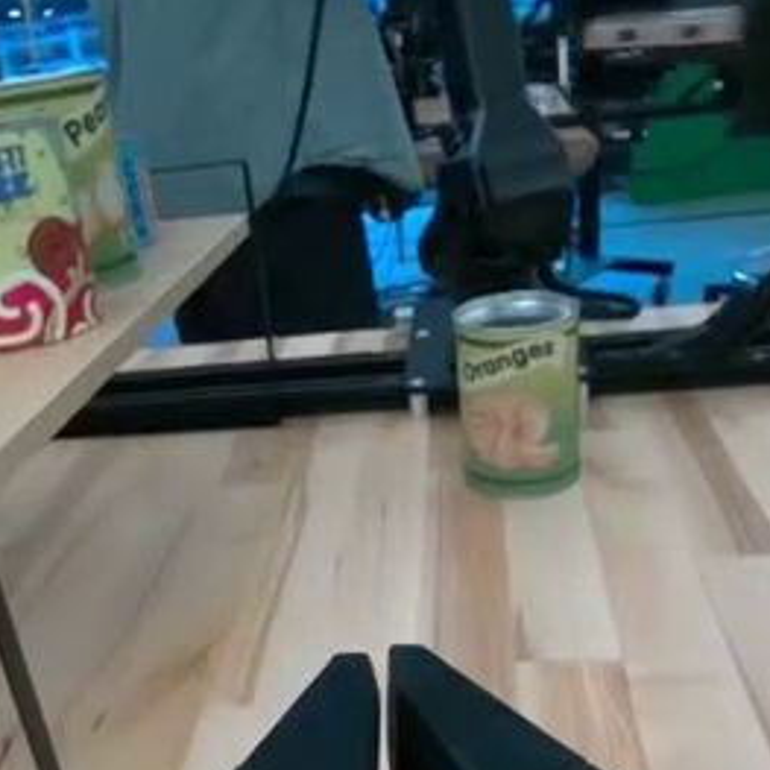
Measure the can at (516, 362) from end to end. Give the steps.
Physical size ≈ 11.0 cm
Edges: (516, 291), (516, 493)
Size in pixels = 493 − 291 = 202 px
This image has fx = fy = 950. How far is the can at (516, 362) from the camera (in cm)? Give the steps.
Depth = focal length × physical size ÷ size in pixels = 950 × 11.0 ÷ 202 = 51.7 cm
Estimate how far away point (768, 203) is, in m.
3.482
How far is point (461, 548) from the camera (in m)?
0.491
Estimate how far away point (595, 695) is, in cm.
37.9
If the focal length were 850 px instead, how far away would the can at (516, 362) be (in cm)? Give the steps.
Depth = focal length × physical size ÷ size in pixels = 850 × 11.0 ÷ 202 = 46.3 cm
